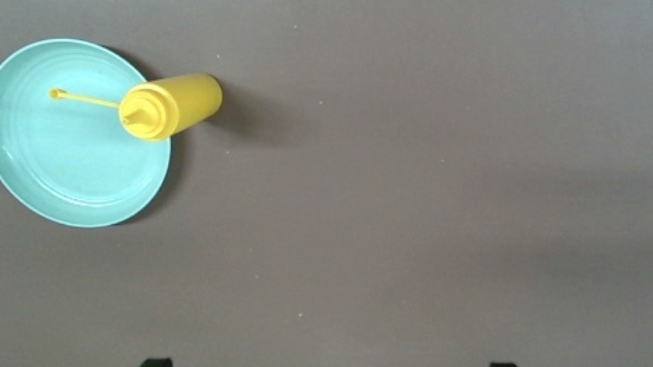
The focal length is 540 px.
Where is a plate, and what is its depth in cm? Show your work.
Pixel: (67, 159)
Opposite edges: (34, 43), (111, 225)
Span in pixels = sqrt((111 - 34)^2 + (225 - 43)^2) = 198 px
Real span: about 20.0 cm
Depth = focal length * real span / span in pixels = 540 * 20.0 / 198 = 54.5 cm
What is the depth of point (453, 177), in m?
0.575
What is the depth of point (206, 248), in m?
0.604
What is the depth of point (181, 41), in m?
0.549
